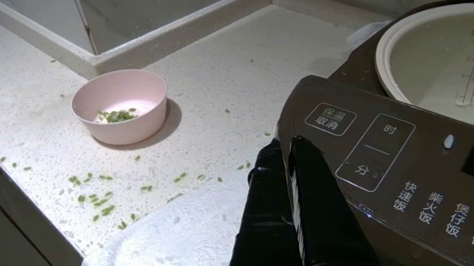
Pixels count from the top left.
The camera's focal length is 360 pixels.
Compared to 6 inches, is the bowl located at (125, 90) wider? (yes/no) no
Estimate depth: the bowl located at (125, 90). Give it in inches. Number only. 19.8
